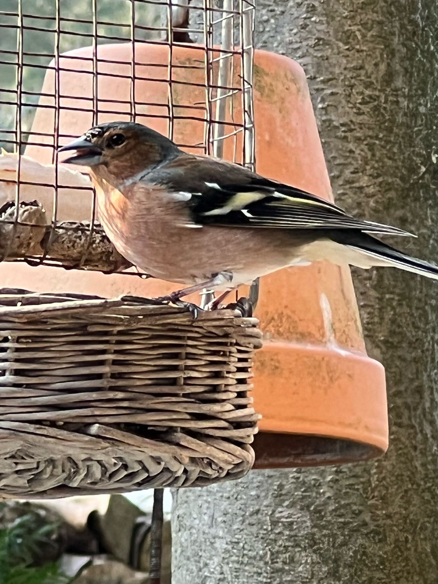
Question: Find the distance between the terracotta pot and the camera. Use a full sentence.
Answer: The camera sees the terracotta pot at a depth of 0.469 m.

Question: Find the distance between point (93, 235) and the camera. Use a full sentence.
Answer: The camera sees point (93, 235) at a depth of 0.449 m.

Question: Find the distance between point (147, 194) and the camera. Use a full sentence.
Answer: The camera sees point (147, 194) at a depth of 0.424 m.

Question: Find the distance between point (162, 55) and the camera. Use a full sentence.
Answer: The camera sees point (162, 55) at a depth of 0.473 m.

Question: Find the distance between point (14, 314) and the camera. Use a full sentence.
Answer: The camera sees point (14, 314) at a depth of 0.356 m.

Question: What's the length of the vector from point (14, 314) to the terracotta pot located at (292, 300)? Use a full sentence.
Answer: Going straight from point (14, 314) to the terracotta pot located at (292, 300) covers 0.143 m.

